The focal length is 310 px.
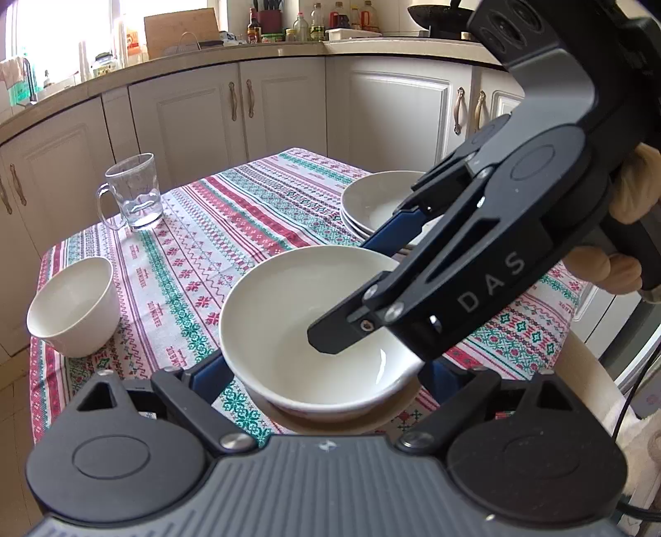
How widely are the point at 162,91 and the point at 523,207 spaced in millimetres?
1027

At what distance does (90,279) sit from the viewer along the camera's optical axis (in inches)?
9.99

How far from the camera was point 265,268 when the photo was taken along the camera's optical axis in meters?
0.181

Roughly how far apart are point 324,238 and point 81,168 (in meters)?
0.854

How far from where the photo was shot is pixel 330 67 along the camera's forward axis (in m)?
1.005

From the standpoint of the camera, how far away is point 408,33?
110.9cm

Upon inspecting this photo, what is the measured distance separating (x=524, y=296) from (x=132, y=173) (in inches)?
19.28

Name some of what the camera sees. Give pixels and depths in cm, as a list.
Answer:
- smaller white bowl [74, 306]: 24.3 cm
- large white bowl [289, 314]: 18.3 cm

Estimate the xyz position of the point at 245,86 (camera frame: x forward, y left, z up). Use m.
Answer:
(0.889, 0.282, 0.659)

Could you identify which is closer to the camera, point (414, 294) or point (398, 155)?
point (414, 294)

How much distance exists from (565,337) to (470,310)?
0.811ft

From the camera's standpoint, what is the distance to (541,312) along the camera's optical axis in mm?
245

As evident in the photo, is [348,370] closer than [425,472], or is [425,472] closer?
[425,472]

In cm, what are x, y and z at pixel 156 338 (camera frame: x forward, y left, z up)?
(24.3, 15.4, -5.4)

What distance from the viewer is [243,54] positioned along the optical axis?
30.73 inches

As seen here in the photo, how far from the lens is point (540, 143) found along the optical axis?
0.074 metres

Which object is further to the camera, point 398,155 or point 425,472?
point 398,155

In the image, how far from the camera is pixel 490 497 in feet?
0.126
